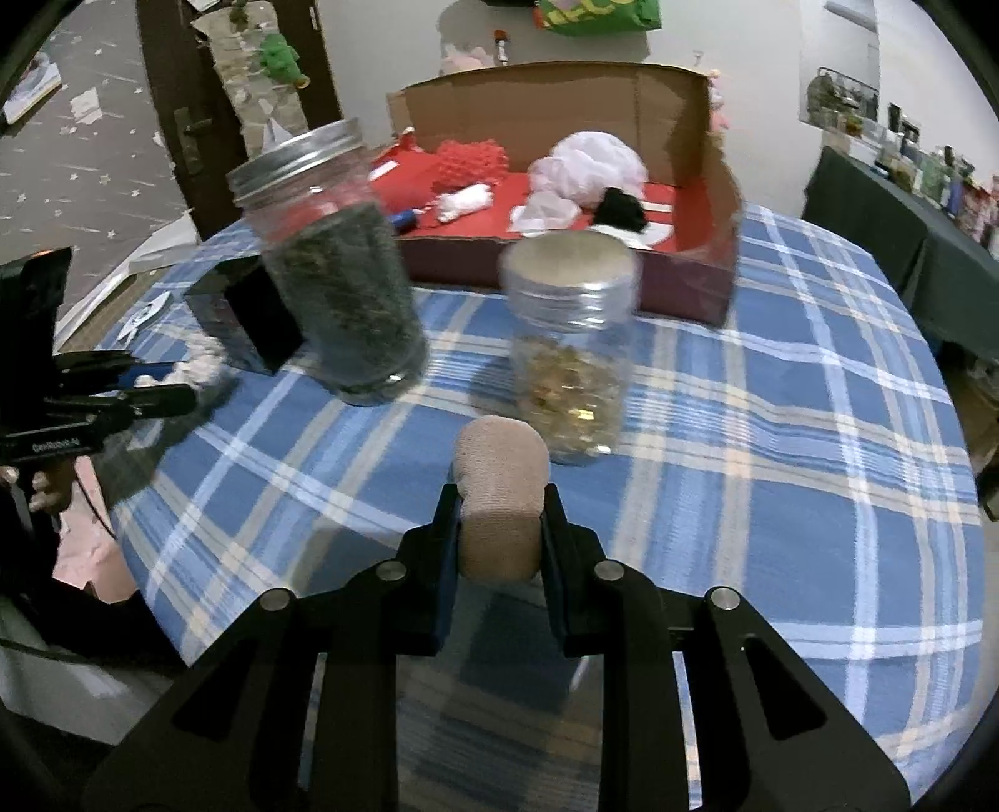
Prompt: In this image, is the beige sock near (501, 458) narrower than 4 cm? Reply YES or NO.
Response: YES.

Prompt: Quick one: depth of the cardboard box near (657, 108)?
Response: About 28.4 cm.

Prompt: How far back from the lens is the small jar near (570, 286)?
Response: Looks like 9.5 cm.

